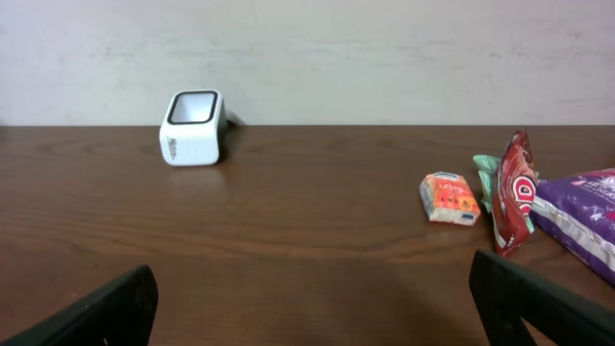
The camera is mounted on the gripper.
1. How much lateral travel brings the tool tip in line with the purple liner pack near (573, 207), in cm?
Right 26.4 cm
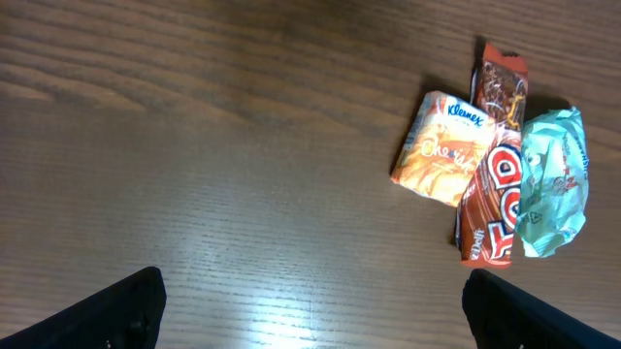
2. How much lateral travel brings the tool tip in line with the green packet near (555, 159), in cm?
Right 18.5 cm
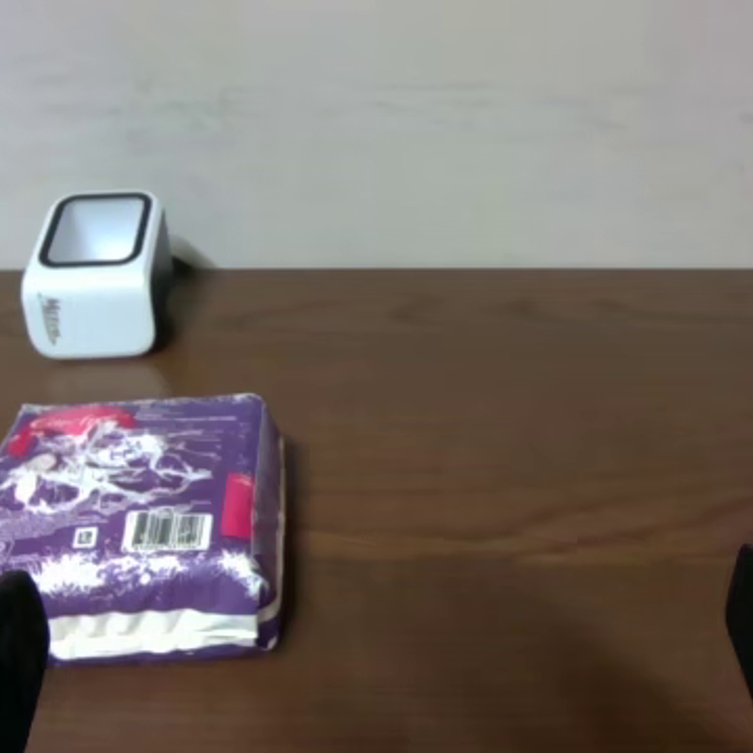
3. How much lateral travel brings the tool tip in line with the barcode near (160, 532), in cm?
Left 8.0 cm
